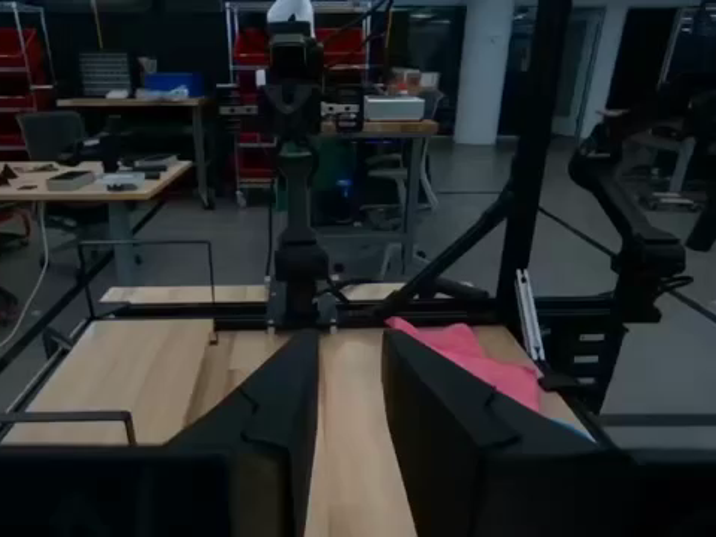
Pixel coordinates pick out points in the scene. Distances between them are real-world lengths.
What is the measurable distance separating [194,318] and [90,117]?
417.4 centimetres

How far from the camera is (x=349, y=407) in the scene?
65.6 cm

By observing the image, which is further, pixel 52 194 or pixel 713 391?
pixel 713 391

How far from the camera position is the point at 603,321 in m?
0.888

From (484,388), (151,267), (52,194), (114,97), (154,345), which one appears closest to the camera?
(484,388)

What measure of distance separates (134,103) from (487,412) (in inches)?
180.50

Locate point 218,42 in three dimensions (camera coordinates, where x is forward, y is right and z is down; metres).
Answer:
(4.265, -1.261, -2.042)

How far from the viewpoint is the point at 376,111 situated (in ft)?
8.449

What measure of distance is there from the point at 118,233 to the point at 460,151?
162.51 inches

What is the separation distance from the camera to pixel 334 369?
73.6 cm

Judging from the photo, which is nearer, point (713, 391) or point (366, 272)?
point (713, 391)

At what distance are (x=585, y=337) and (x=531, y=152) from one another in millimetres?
361

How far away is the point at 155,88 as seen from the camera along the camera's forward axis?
4.181m

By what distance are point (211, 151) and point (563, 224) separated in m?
3.138

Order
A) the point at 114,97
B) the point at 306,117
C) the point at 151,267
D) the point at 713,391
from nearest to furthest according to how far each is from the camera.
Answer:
1. the point at 306,117
2. the point at 713,391
3. the point at 151,267
4. the point at 114,97

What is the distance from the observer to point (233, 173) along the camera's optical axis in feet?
14.857

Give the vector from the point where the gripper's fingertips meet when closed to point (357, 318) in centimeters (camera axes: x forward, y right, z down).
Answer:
(74.2, -0.3, 6.8)

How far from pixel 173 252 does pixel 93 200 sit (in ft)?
4.669

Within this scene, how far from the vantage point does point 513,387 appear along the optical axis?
2.299 feet

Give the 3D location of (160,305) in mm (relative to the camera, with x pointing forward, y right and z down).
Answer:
(875, -370, 69)

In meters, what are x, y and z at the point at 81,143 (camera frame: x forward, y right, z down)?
(2.148, -1.295, -0.584)

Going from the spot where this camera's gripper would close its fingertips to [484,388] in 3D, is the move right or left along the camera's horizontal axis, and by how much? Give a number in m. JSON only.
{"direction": "right", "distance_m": 0.019}

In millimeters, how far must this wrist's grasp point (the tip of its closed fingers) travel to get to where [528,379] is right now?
675

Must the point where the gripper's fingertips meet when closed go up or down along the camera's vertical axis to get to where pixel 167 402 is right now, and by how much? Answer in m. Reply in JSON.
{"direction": "down", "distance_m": 0.145}

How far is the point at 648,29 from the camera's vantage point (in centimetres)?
519.3

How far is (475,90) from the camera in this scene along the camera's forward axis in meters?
5.284

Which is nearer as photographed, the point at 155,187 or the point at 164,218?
the point at 155,187
